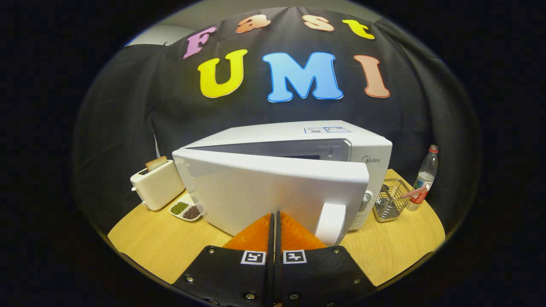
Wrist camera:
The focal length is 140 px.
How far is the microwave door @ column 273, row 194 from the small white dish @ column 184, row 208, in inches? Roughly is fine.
Looks like 17 in.

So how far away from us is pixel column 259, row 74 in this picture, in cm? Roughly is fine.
53 cm from the camera.

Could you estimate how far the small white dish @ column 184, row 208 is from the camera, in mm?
375 mm, roughly.

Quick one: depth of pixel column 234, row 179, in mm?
Looks like 152 mm.

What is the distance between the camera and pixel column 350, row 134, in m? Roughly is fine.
It's about 0.19 m away.

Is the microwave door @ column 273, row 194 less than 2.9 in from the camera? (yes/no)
No

